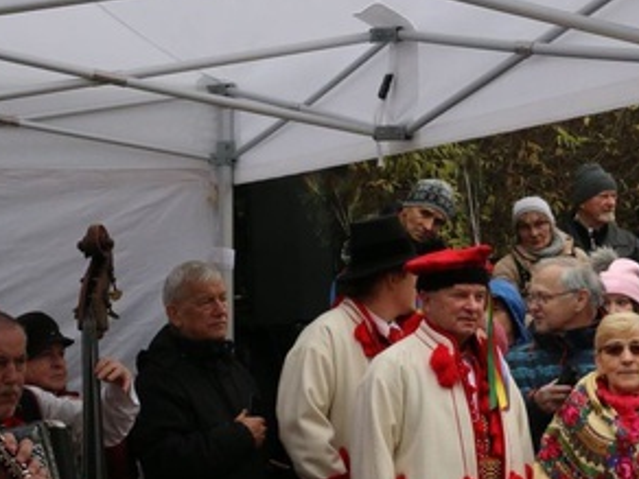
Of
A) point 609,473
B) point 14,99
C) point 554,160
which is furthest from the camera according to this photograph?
point 554,160

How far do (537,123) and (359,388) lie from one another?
1069 mm

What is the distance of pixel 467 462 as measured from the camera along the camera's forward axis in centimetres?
530

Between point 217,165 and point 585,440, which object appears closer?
point 585,440

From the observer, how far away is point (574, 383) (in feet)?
19.2

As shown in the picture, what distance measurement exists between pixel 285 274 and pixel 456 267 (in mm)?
3037

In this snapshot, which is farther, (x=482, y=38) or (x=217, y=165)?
(x=217, y=165)

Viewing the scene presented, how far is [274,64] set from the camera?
676 centimetres

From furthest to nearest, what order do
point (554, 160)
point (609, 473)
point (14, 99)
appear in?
point (554, 160) > point (14, 99) > point (609, 473)

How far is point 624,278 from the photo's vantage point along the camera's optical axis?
234 inches

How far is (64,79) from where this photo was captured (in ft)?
20.0

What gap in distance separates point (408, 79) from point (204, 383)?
1369 mm

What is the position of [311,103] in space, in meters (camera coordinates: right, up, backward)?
(-0.03, 0.53, -6.71)

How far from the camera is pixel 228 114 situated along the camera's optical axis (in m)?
7.02

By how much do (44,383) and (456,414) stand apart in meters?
1.44

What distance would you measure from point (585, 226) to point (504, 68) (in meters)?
1.64

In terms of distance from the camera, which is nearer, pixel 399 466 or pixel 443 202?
pixel 399 466

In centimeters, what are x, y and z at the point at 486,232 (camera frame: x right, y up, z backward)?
(121, 4, -1232)

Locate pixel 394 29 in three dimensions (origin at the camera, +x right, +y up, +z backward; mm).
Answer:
(273, 765, -6245)

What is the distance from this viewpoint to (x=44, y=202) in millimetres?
6643

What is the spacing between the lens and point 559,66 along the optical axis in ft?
18.4

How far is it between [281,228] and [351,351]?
2.84 meters

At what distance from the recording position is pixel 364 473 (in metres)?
5.21
